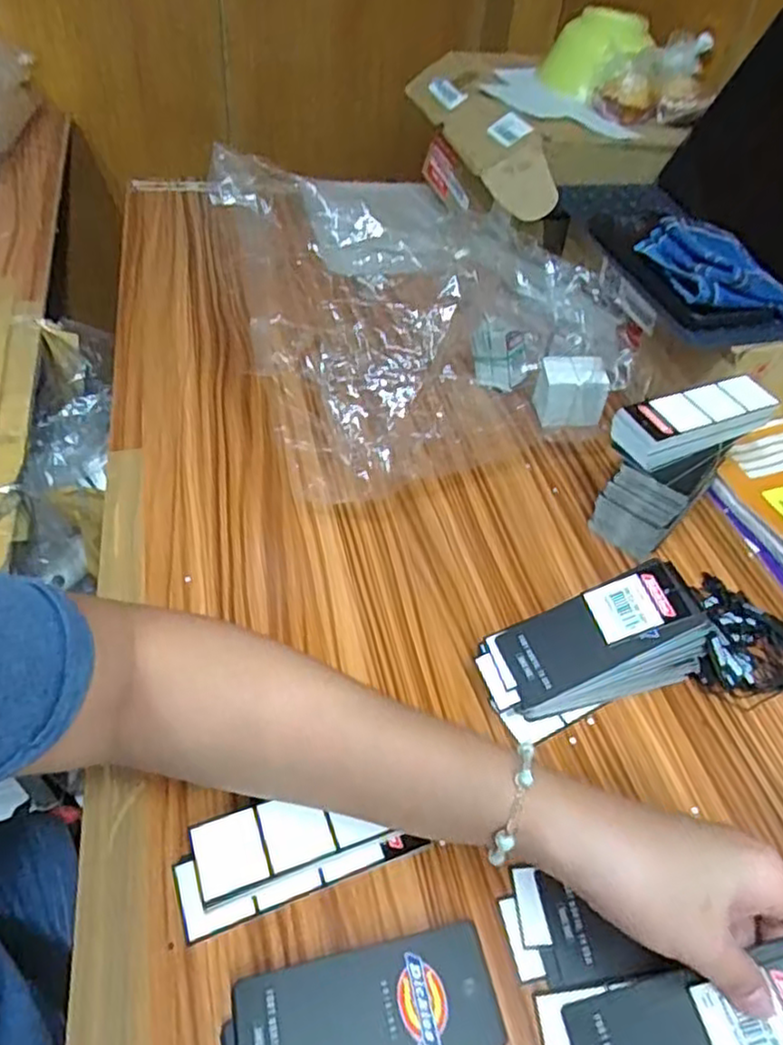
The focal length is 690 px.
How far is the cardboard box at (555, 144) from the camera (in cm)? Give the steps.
Endpoints: (421, 72), (653, 181)
Real size ≈ 27.8 cm
Size in the image = √((653 - 421)² + (181 - 72)²) = 256 px
Depth = focal length · real size / size in the image = 690 · 27.8 / 256 = 74.9 cm
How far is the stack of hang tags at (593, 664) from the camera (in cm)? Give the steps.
Endpoints: (491, 703), (702, 606)
Real size ≈ 13.5 cm
Size in the image = √((702 - 491)² + (703 - 606)²) = 232 px
Depth = focal length · real size / size in the image = 690 · 13.5 / 232 = 40.2 cm
